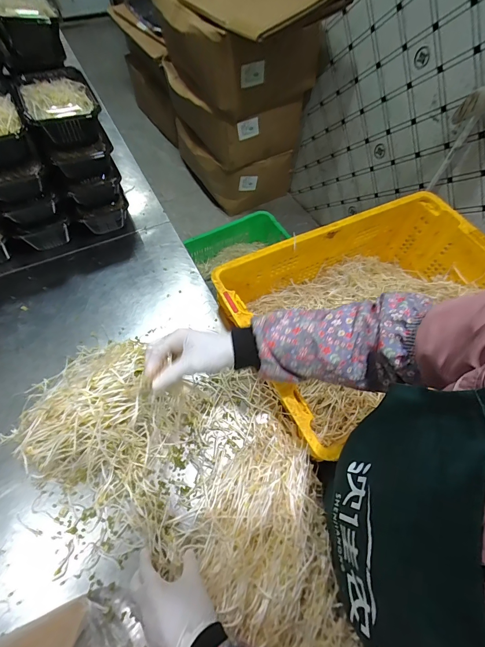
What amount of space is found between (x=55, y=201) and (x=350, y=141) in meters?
1.318

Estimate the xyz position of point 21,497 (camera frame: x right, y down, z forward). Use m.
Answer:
(-0.334, 0.263, 0.487)

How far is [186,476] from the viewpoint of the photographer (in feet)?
1.695

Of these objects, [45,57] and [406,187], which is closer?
[45,57]

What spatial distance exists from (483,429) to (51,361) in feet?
2.089

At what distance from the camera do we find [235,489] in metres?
0.493

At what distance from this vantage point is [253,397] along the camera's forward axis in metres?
0.581

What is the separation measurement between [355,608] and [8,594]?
0.458m

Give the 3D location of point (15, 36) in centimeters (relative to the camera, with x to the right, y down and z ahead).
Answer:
(-40.8, -51.6, 58.0)

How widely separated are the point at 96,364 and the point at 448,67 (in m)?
1.436

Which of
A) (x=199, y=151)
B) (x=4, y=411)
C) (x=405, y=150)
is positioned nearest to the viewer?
(x=4, y=411)

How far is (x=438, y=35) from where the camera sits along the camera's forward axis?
98.3 cm

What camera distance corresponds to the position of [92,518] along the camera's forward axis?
1.584 ft

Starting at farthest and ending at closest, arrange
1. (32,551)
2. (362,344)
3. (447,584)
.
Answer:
1. (32,551)
2. (362,344)
3. (447,584)

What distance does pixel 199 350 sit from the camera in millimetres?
400

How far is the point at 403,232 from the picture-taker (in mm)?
860

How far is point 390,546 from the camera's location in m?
0.260

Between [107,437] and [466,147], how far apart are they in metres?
1.375

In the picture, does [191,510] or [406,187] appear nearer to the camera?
[191,510]

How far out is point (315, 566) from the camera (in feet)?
1.438

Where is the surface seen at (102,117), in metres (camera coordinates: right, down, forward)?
(-0.407, -0.601, 0.939)

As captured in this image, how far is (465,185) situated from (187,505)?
1340mm

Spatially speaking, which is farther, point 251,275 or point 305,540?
point 251,275
